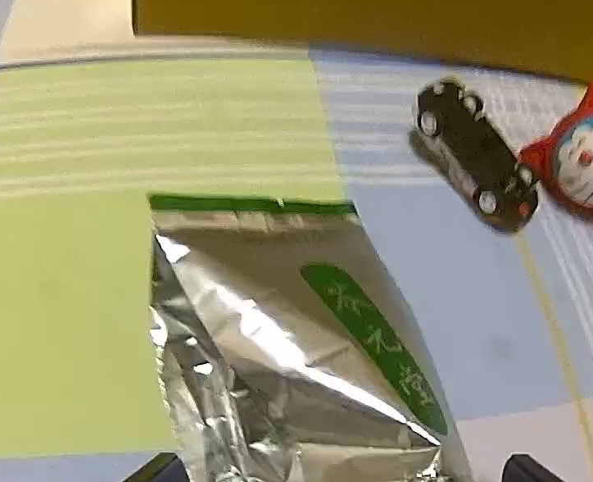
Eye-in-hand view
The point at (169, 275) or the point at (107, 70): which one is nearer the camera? point at (169, 275)
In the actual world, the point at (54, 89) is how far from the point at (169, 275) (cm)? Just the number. 13.5
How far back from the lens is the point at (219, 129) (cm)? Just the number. 24.3
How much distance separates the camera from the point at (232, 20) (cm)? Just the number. 26.1
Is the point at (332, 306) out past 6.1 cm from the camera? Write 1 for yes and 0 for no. 1
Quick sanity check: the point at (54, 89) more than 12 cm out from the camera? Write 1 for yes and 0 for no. 1
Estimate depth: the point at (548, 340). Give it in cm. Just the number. 21.5
